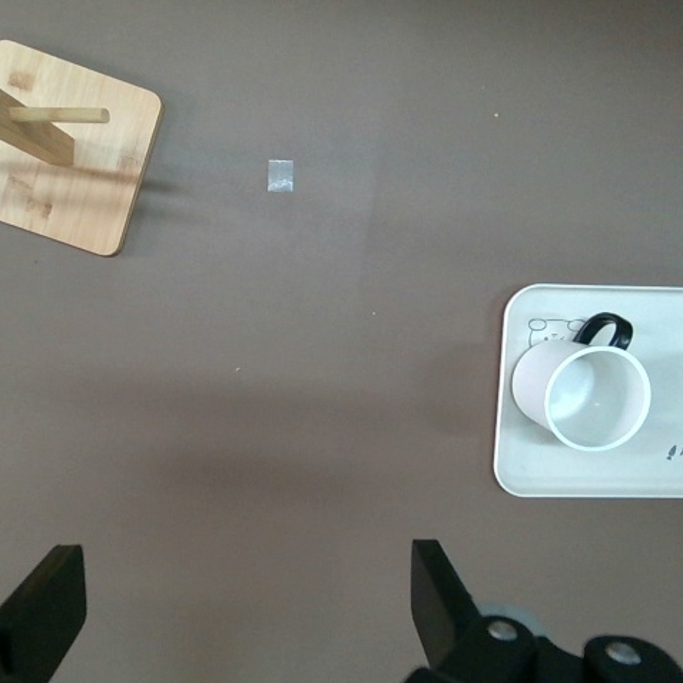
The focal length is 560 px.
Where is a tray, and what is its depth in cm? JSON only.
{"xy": [675, 457], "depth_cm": 57.5}
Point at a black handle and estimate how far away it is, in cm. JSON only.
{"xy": [594, 324], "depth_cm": 53.7}
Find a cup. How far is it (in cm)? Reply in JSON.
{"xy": [576, 388], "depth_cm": 56.4}
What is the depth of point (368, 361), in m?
0.555
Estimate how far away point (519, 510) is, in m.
0.577
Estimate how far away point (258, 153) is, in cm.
52.9
